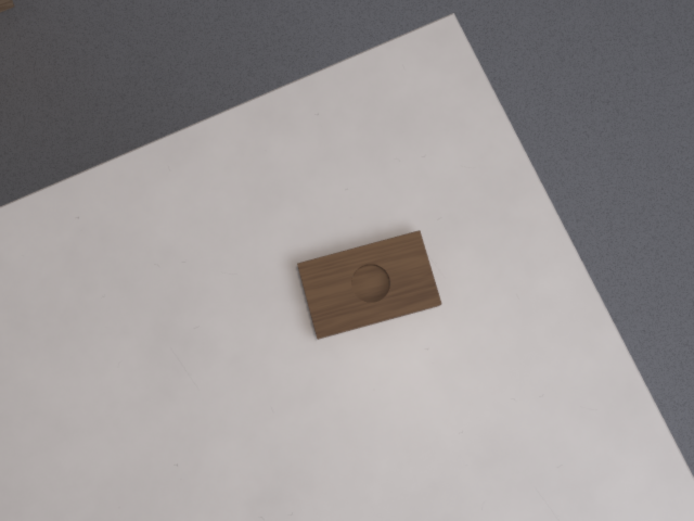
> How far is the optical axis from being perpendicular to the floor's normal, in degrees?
80
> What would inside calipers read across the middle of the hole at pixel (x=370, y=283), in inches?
1.2
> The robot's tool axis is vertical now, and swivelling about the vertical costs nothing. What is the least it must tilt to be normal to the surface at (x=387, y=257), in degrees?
0
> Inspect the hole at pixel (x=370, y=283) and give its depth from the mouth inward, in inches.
0.3
